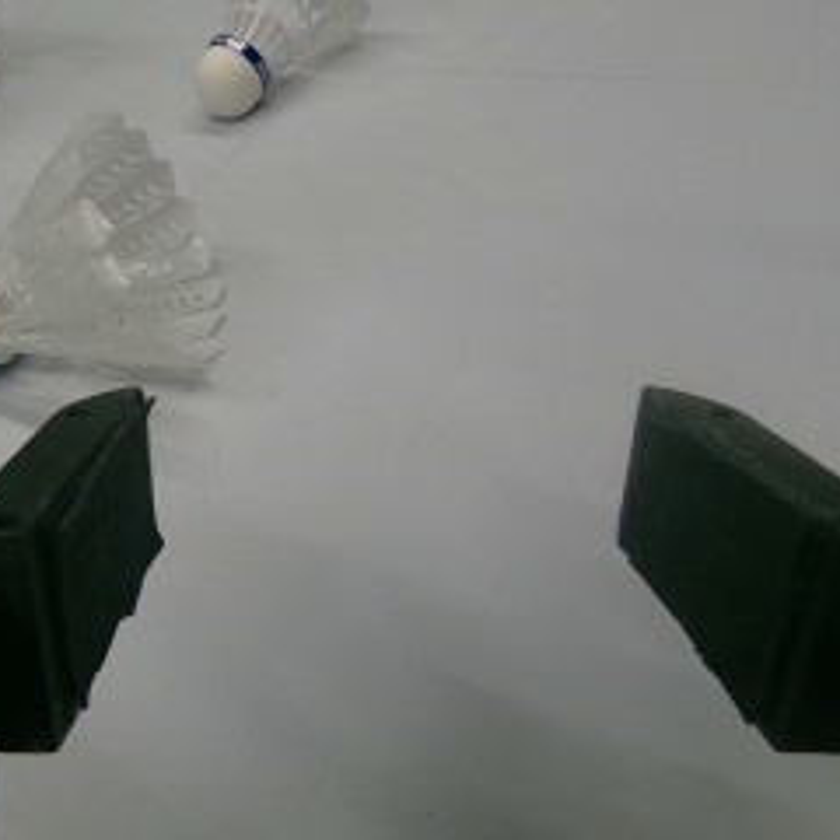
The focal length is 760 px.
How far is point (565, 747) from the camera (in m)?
0.120
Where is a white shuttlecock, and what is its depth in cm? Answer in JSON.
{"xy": [96, 288], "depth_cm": 16.4}
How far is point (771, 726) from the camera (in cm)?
7.6
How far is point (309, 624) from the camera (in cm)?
14.1
